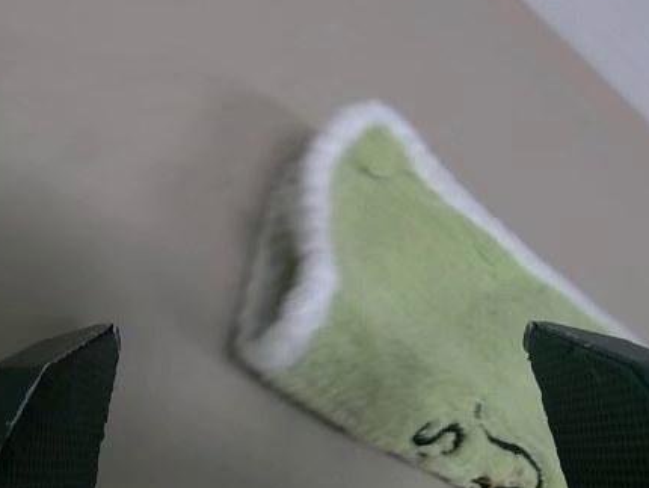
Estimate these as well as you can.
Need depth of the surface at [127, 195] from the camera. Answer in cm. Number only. 14
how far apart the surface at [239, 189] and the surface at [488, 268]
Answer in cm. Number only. 10
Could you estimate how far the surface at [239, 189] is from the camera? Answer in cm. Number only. 17
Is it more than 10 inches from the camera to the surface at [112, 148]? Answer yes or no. No.
